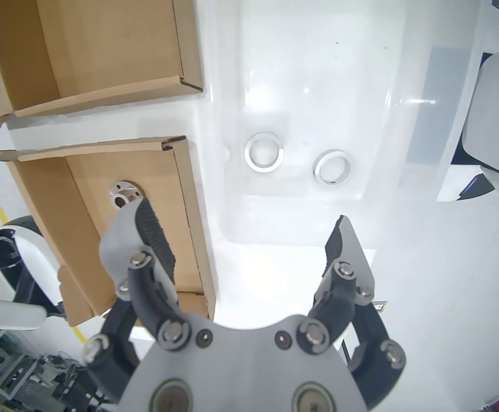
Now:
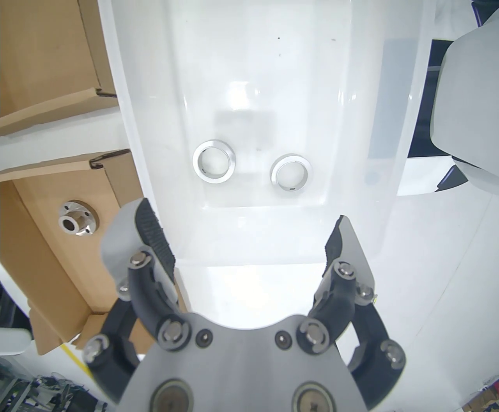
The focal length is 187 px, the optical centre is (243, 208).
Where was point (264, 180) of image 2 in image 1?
[308, 172]
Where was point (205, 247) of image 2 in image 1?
[241, 233]
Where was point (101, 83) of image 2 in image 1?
[184, 72]
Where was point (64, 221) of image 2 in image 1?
[117, 199]
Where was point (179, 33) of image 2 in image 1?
[246, 32]
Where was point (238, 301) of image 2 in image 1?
[265, 287]
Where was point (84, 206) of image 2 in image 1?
[136, 186]
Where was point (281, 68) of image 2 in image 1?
[336, 70]
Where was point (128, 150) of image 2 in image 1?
[184, 137]
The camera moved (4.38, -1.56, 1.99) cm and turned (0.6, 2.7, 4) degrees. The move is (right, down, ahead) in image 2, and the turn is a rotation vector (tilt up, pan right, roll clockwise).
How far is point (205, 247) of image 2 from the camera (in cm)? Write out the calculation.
In image 1: (241, 233)
Lens distortion: small
Corrected for the turn = (241, 233) rotated by (-0.6, -2.7, -4) degrees = (234, 235)
Parallax in x = 234 - 205 = 29 px
Pixels from centre = 234 - 243 = -9 px
Depth = (focal length × move right - pixels from centre × move ahead) / parallax = (187 × 4.38 - (-9) × 1.99) / 29 = (819.06 - (-17.91)) / 29 = 836.97 / 29 = 28.9 cm
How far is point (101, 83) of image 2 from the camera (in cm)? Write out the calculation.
In image 1: (184, 72)
Lens distortion: too large to triangulate
Depth ≈ 13.8 cm
